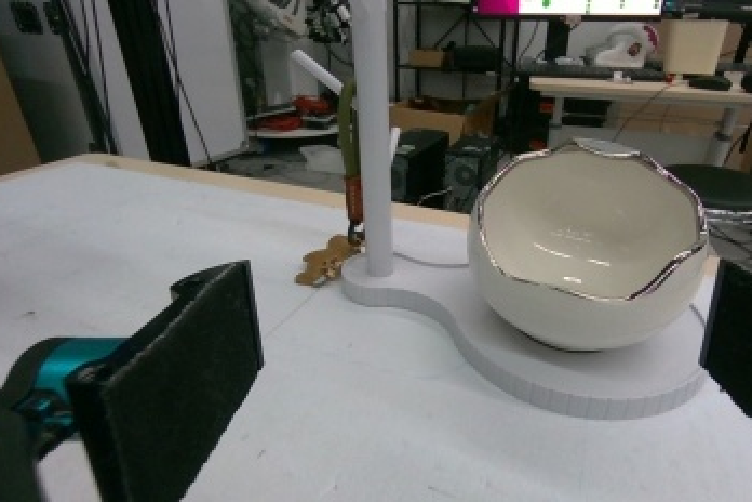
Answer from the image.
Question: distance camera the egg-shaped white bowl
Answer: 31.9 centimetres

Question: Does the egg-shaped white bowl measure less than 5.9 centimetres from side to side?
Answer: no

